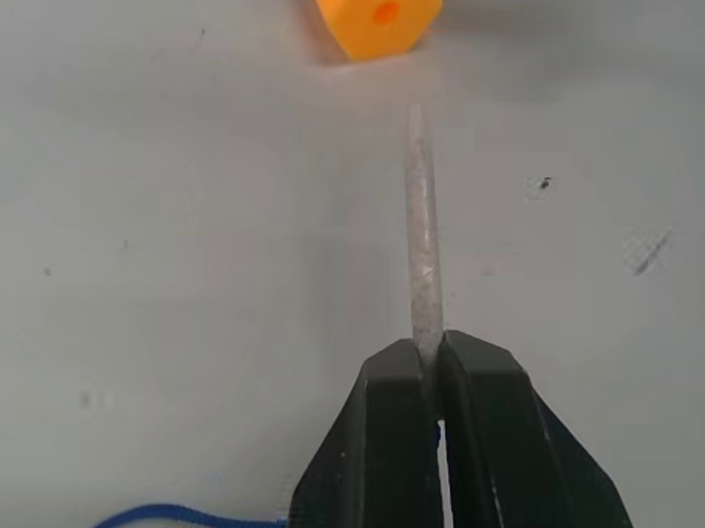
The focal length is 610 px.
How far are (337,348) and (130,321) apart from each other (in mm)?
45

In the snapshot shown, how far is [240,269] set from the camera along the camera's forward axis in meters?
0.14

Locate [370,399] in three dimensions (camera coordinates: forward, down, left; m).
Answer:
(0.073, 0.016, -0.002)

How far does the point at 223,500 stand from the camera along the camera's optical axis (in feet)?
0.38

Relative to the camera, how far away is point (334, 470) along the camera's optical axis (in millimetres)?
67

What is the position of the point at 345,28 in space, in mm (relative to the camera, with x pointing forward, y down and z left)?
(157, -59, 2)

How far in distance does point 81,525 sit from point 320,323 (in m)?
0.06

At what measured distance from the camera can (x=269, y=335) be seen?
131 mm

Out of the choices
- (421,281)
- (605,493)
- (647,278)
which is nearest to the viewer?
(605,493)

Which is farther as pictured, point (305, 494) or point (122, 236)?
point (122, 236)

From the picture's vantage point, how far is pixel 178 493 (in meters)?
0.12

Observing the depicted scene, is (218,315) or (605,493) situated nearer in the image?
(605,493)

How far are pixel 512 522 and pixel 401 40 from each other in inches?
5.49

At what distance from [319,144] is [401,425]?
0.334ft

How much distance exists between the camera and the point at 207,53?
168mm

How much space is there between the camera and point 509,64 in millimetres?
176

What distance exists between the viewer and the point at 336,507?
6.2 cm

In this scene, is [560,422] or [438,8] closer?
[560,422]

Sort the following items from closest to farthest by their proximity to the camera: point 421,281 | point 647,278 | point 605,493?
point 605,493
point 421,281
point 647,278

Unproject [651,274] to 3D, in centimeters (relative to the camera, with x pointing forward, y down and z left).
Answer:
(14.8, 0.3, -7.4)

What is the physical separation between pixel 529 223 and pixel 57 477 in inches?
4.65

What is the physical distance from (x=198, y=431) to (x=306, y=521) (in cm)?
6.5

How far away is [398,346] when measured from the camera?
0.298 ft
